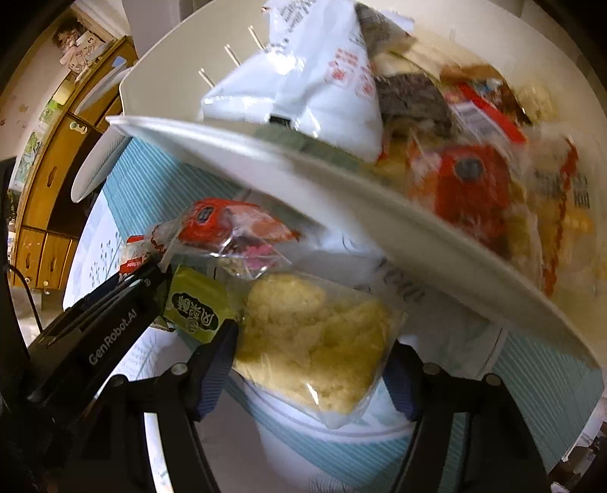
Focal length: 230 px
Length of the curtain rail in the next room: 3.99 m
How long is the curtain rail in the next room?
The curtain rail in the next room is 3.99 m long.

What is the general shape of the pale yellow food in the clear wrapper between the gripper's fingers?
It is a thick, chunky block with rounded corners.

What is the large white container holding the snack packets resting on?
A blue and white tablecloth

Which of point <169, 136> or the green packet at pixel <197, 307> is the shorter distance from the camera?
Point <169, 136>

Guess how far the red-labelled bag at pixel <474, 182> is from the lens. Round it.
Approx. 5 centimeters

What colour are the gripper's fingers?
Black

